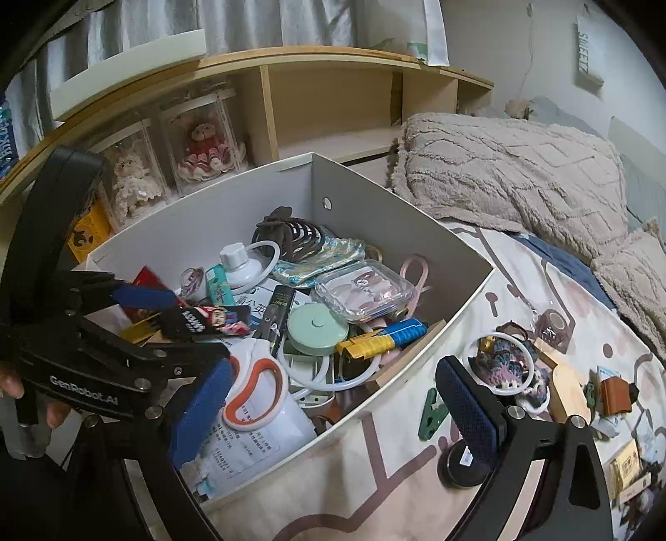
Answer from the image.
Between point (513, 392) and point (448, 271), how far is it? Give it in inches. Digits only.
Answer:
5.2
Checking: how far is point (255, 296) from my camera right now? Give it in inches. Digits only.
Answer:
9.1
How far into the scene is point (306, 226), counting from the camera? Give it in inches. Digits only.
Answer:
11.5
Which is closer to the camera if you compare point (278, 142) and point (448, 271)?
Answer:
point (448, 271)
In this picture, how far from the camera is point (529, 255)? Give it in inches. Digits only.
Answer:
13.6
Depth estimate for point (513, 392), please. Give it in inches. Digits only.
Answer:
7.0
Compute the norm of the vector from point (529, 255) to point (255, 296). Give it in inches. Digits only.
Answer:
16.7
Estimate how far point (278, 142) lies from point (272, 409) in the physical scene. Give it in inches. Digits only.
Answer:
29.8
